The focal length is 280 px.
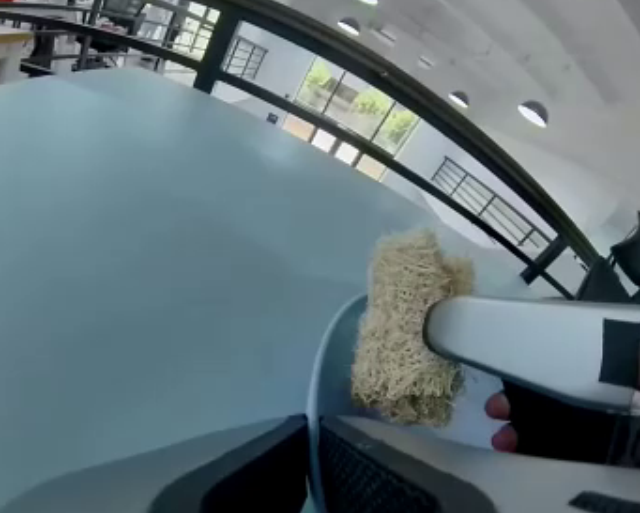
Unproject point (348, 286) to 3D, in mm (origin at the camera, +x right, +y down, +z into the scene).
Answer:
(24, 26, 239)

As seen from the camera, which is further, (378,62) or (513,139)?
(513,139)

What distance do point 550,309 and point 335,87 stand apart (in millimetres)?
6702

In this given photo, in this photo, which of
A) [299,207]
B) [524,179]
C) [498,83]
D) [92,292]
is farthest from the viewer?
[498,83]

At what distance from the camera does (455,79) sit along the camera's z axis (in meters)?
5.43

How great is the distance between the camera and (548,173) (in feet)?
13.32

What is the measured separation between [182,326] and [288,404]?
6.7cm

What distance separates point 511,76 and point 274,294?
6.70 metres

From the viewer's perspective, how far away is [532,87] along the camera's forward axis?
4.36 m

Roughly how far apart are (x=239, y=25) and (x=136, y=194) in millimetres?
732

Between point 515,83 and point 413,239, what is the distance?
678.7 centimetres

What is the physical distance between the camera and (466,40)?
4.38 meters

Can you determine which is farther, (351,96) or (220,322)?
(351,96)

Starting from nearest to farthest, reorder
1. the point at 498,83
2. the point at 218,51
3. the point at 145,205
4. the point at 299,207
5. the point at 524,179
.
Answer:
the point at 145,205
the point at 299,207
the point at 218,51
the point at 524,179
the point at 498,83

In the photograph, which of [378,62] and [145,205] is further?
[378,62]

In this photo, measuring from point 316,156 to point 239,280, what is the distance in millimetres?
420

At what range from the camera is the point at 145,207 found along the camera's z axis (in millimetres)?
186

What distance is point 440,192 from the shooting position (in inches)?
35.51

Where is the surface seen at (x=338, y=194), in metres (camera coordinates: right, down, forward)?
(0.028, -0.095, 0.423)

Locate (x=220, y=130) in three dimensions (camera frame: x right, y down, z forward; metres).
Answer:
(-0.149, -0.192, 0.396)

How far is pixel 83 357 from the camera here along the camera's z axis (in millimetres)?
93

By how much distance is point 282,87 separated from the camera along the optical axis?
19.335ft

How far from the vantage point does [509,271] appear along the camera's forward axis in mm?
722
